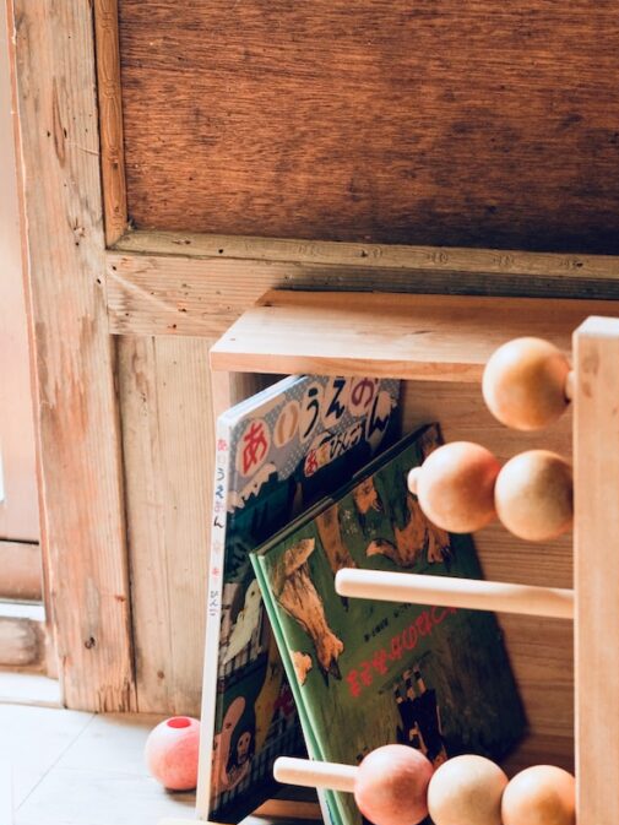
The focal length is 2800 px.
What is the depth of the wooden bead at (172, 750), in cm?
179.5
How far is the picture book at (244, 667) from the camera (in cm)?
169.7
